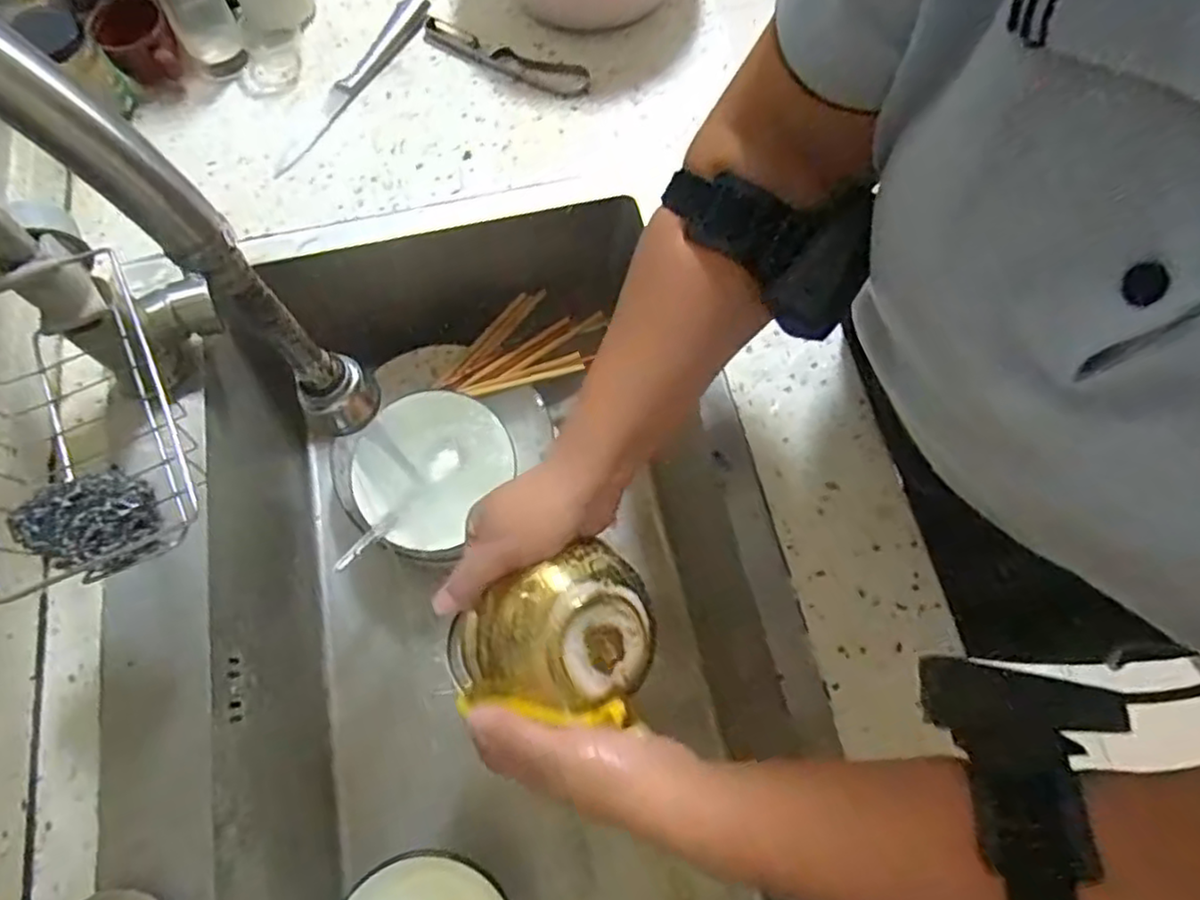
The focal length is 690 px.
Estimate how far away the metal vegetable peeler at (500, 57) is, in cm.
61.8
